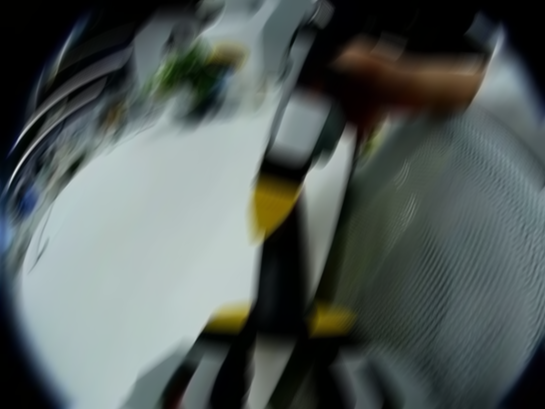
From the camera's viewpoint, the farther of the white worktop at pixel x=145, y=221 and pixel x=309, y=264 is the white worktop at pixel x=145, y=221.
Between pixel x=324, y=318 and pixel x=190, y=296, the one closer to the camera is pixel x=324, y=318.
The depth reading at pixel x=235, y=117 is 44.9 cm.
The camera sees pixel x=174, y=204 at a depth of 20.3 cm.
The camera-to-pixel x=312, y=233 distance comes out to 17.1 cm.
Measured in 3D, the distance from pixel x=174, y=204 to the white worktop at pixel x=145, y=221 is 4.7 cm.
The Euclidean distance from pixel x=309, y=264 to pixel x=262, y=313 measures 6.2 cm.
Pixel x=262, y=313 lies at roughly 10.3 cm from the camera.
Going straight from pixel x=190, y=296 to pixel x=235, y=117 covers 48.8 cm.
